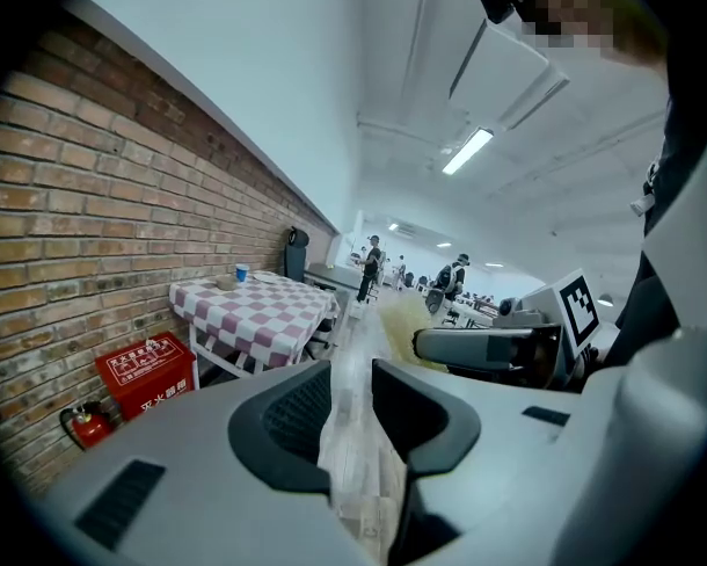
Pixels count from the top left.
Query: Pick the nearer of the spot at 315,147 and the spot at 425,186.
Result: The spot at 315,147
Query: Give me the direct distance from the spot at 494,191 to the spot at 300,278. In metres, please.
Result: Approx. 4.14 m
Query: In this picture, how far from the camera is the spot at 343,296? In metres, please.
Result: Approx. 2.06 m
Query: What's the z-distance of the spot at 226,196 from the camera? In metres, please.
Result: Approx. 0.71 m
Query: Report the depth value at the spot at 300,278. In metres, please.
Result: Approx. 1.78 m
Query: Tell me: the spot at 494,191 or the spot at 340,343, which is nearer the camera?
Result: The spot at 340,343
Query: What's the spatial distance between the spot at 343,296 and the spot at 425,186? In metres, please.
Result: Approx. 3.19 m
